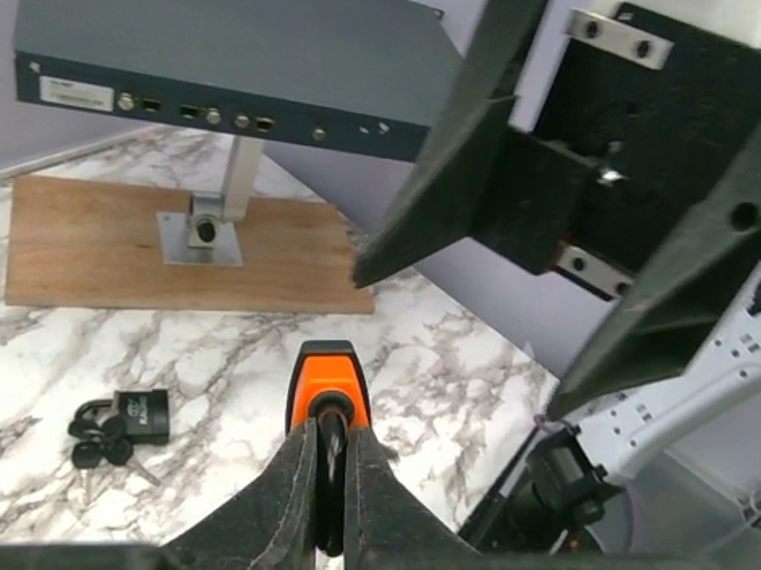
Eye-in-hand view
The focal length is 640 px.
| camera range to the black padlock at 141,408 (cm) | 62.3 |
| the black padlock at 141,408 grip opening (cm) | 4.2 |
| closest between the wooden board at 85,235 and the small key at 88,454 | small key |
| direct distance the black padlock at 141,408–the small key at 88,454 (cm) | 6.4 |
